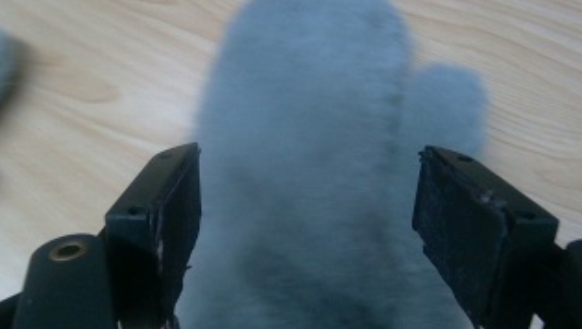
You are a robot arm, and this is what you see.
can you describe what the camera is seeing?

a soft grey-blue mitten-shaped item lies on a light wood-grain surface, a bit out of focus. two black gripper fingers reach in from the lower left and right. part of another greyish thing shows at the left edge.

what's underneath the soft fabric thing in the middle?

a light wood-grain surface

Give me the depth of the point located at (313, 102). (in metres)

0.181 metres

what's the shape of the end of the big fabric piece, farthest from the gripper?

rounded

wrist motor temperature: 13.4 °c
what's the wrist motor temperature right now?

13.4 °c

